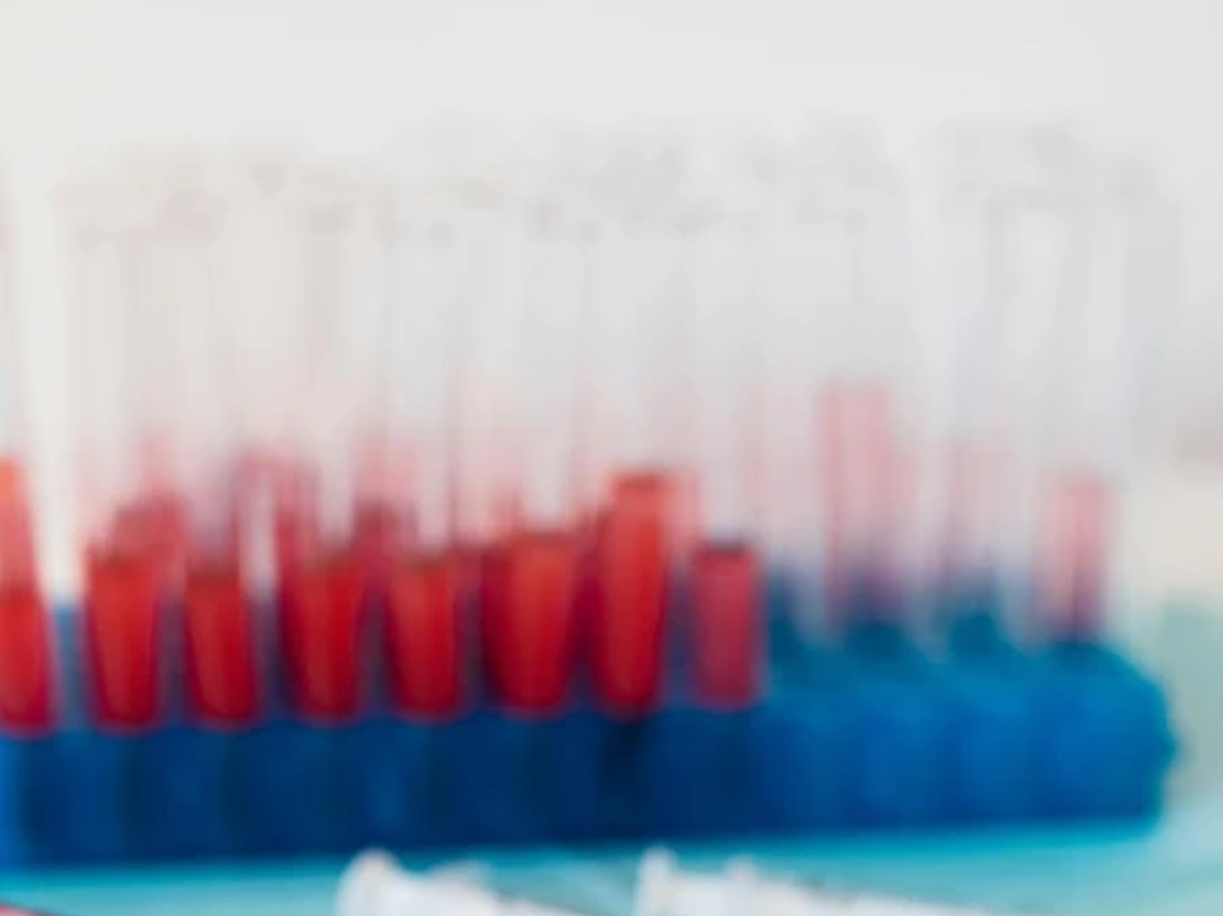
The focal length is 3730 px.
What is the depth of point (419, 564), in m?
0.604
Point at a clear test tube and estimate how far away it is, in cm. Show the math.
Location: (637, 425)
Opposite edges: (626, 713), (642, 148)
Size in the image = √((642 − 626)² + (713 − 148)²) = 565 px
Actual size ≈ 9.3 cm
Depth = focal length × actual size / size in the image = 3730 × 9.3 / 565 = 61.4 cm
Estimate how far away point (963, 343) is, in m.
0.646
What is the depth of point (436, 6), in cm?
75.4
